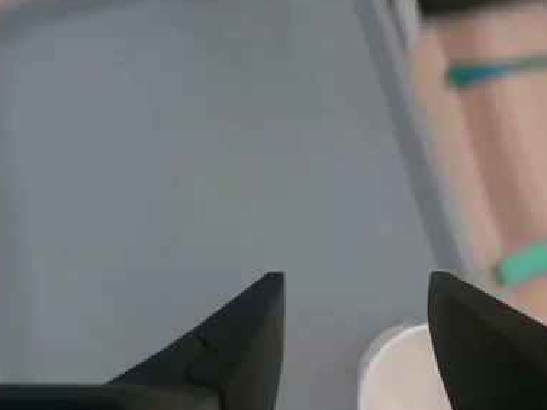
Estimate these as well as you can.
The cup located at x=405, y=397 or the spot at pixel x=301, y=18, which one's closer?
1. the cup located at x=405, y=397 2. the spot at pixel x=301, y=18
1

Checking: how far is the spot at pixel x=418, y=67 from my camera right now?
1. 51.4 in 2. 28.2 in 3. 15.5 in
3

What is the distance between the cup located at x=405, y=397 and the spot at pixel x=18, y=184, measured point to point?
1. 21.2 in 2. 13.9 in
2

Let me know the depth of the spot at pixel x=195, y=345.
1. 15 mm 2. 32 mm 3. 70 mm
3

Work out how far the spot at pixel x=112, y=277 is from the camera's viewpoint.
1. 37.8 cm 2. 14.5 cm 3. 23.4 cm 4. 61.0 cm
1

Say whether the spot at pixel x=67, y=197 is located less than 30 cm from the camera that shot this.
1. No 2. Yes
1

